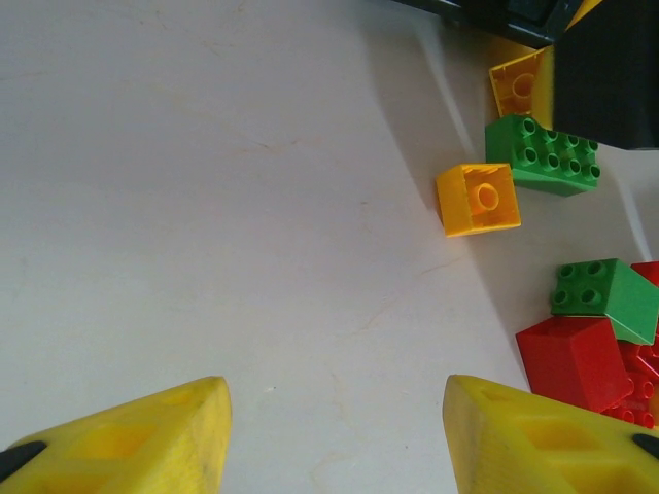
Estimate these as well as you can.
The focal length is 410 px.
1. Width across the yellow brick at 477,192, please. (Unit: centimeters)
Around 3.6 centimeters across.
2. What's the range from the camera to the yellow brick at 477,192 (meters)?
Approximately 0.190 meters.
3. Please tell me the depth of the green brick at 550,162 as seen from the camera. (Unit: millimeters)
Looks like 214 millimeters.
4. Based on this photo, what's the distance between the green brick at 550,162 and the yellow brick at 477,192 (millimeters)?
57 millimeters
